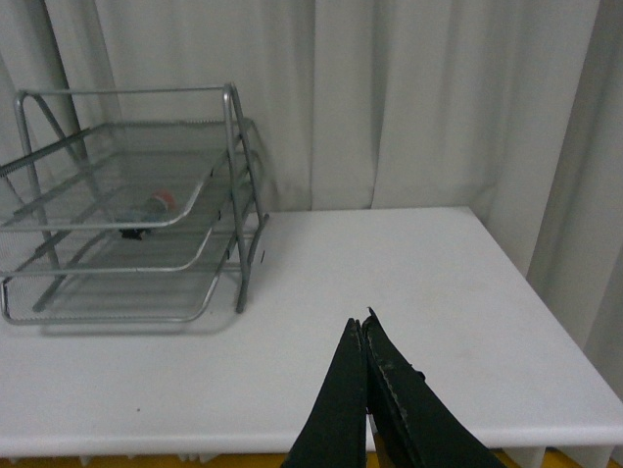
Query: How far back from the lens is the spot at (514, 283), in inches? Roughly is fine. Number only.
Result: 22
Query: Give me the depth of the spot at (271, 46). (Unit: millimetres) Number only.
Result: 591
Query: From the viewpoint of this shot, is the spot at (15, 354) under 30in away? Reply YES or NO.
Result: YES
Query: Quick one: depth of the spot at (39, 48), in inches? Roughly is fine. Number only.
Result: 23
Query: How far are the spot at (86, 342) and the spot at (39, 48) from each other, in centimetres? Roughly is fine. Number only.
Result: 44
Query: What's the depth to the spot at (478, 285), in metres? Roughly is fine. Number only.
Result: 0.54
